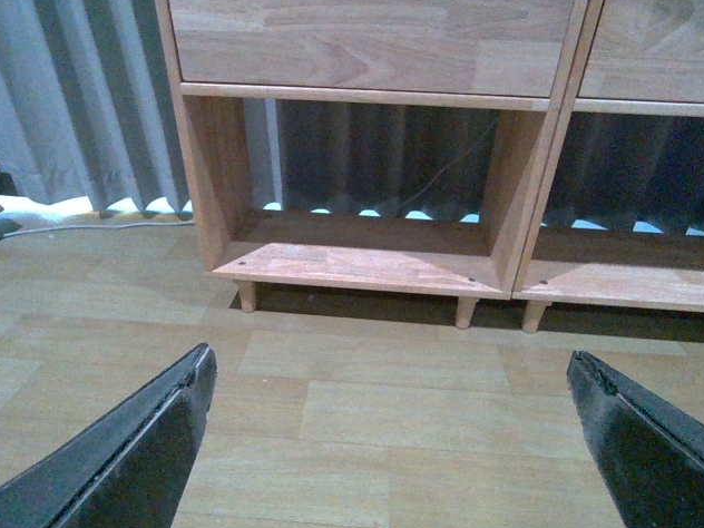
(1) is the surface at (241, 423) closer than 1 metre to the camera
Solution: yes
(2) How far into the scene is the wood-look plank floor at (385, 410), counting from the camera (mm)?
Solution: 751 millimetres
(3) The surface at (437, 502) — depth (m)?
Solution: 0.619 metres
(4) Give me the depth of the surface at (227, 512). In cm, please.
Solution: 59.6 centimetres
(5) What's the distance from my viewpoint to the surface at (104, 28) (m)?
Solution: 0.948 metres
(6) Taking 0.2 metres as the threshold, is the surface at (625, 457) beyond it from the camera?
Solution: no
